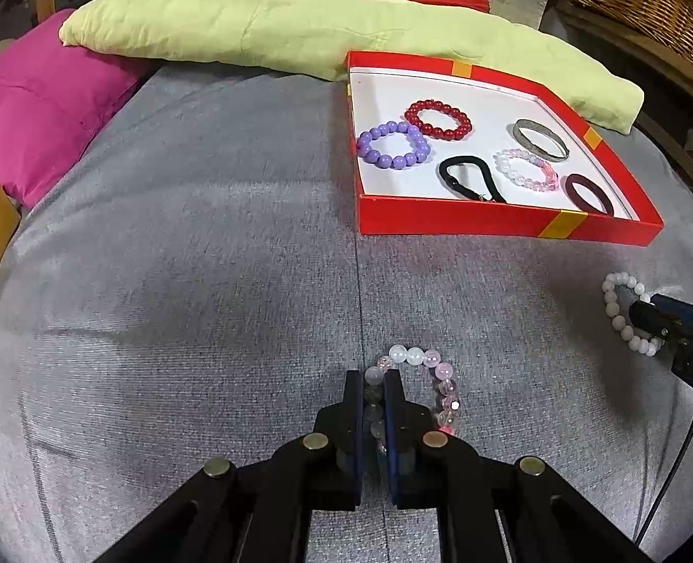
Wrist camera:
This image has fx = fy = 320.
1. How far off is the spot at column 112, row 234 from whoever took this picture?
17.6 centimetres
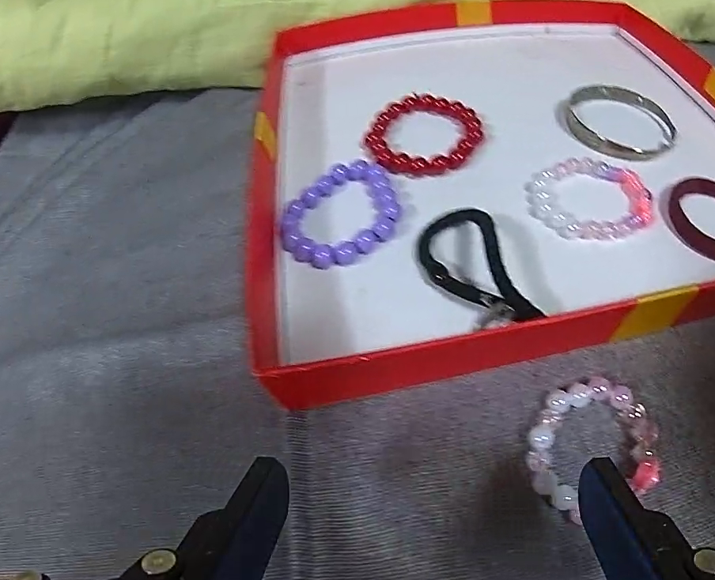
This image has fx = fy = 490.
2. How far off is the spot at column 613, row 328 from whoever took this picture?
14.5 centimetres
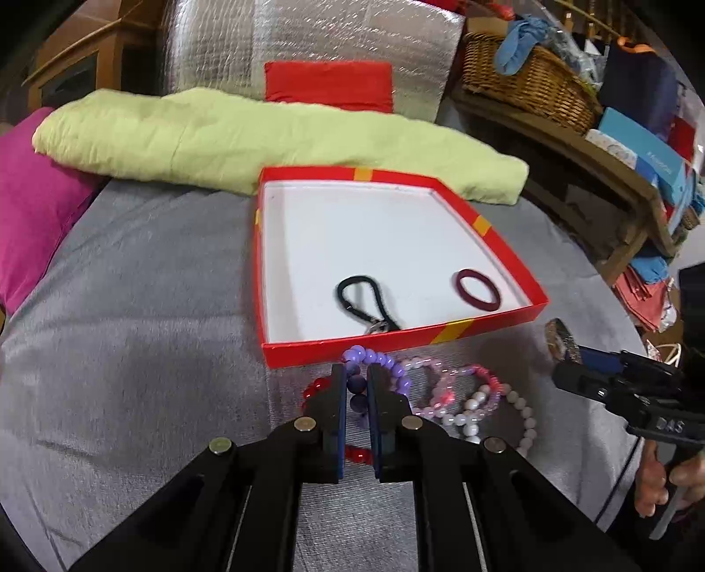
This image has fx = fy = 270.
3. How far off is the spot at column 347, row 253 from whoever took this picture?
25.2 centimetres
